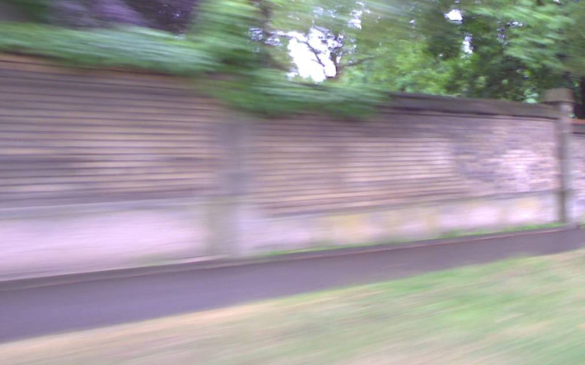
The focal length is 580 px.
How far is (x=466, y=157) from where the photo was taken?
35.9 feet

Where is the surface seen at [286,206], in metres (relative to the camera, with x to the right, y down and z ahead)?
(-0.07, 0.33, 8.50)

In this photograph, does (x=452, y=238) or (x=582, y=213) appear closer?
(x=452, y=238)

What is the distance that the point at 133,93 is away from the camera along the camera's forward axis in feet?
23.1

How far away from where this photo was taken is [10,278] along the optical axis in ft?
20.9

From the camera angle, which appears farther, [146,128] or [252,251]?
[252,251]

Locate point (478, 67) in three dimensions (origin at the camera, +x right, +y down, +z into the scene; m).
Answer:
(9.79, -5.85, 29.66)

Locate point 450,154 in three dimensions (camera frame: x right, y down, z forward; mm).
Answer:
(2981, -501, 10636)

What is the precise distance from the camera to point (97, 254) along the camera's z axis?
6.87 m

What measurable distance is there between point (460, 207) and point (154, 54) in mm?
6422

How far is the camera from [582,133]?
13.6 m

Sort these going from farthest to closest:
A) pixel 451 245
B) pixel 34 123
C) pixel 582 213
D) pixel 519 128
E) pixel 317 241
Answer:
1. pixel 582 213
2. pixel 519 128
3. pixel 451 245
4. pixel 317 241
5. pixel 34 123

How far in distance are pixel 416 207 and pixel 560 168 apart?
16.4 feet

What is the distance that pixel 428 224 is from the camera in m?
10.3

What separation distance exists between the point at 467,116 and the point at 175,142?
6.01 m

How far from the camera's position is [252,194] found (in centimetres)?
816

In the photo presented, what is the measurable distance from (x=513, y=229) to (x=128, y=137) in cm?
792

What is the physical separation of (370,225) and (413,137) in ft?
5.87

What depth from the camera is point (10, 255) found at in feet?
20.8

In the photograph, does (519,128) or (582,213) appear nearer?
(519,128)

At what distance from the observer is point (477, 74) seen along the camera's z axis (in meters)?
30.7

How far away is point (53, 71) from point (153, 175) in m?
1.61

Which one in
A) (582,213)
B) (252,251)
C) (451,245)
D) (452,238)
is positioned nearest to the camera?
(252,251)
